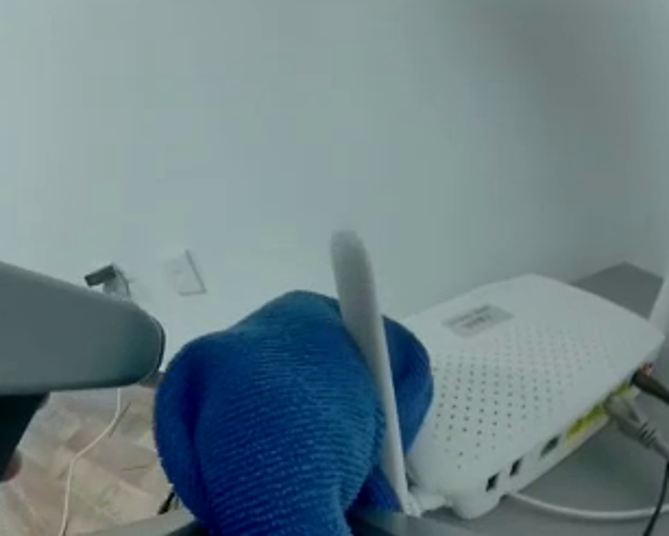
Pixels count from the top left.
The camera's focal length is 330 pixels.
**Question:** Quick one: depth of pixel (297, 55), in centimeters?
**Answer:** about 39.2 centimeters

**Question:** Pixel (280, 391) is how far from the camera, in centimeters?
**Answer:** about 8.0 centimeters

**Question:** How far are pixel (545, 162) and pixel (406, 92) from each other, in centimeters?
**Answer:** about 17.2 centimeters

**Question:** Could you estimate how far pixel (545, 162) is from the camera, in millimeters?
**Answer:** about 350 millimeters

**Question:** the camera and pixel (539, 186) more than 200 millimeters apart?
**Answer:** yep

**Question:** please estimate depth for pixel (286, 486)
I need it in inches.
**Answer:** about 2.6 inches

